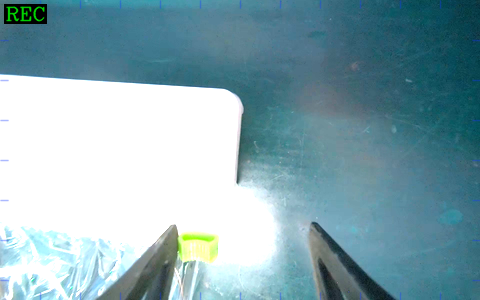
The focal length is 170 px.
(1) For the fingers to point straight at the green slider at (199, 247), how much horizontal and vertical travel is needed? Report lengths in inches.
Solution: 0.9 left, 0.1 down
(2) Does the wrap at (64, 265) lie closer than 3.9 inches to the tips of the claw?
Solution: no
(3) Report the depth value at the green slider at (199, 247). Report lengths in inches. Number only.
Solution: 3.8
